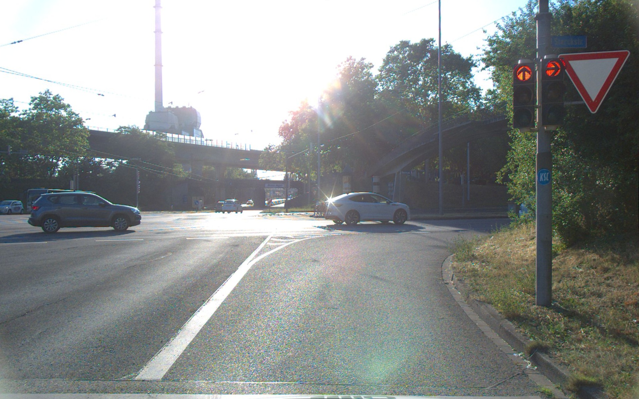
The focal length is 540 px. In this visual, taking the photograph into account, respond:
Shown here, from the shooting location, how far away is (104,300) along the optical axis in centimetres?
795

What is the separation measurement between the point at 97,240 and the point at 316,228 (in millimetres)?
9501

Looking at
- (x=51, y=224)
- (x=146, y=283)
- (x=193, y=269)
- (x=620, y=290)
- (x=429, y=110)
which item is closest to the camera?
(x=620, y=290)

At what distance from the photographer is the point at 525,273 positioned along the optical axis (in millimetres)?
8026

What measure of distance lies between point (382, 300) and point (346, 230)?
15.1m

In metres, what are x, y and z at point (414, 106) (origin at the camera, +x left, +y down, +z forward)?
(-13.19, -12.58, 78.61)

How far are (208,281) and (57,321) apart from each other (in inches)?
128

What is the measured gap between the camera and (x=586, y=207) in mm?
9824

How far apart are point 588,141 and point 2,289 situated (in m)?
10.3

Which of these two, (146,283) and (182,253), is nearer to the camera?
(146,283)

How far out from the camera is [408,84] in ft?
244

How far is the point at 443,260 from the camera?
1325cm

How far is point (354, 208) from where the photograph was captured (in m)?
27.0

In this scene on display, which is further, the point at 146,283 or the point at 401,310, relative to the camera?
the point at 146,283

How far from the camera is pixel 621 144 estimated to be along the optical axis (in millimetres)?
8974

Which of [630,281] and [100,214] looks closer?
[630,281]

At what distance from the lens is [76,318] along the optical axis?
6.72 meters

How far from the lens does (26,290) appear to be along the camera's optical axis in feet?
28.9

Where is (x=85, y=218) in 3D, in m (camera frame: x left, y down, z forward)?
(9.88, 0.86, 22.16)

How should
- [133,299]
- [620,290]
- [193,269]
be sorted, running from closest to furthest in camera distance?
1. [620,290]
2. [133,299]
3. [193,269]

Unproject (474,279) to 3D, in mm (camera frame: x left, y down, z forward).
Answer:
(-2577, 1363, 9273)

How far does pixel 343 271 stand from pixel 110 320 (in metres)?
5.29

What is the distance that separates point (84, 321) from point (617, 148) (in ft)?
27.9
